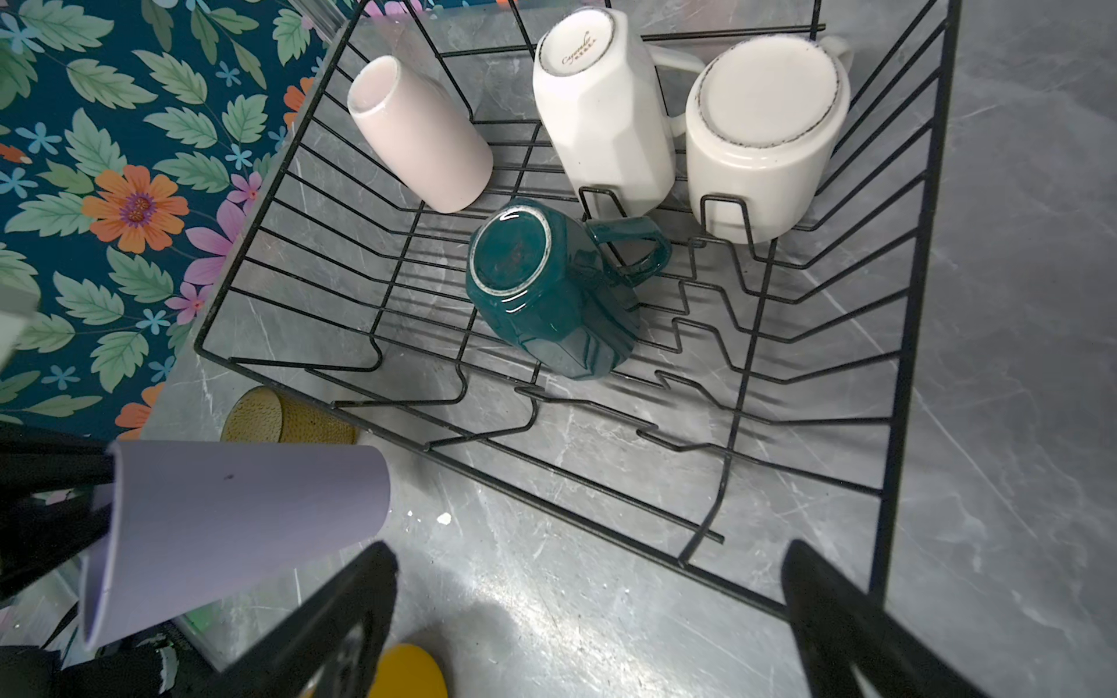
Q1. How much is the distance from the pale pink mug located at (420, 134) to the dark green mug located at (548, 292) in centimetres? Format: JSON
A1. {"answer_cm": 20.9}

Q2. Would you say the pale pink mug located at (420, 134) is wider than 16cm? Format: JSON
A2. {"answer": false}

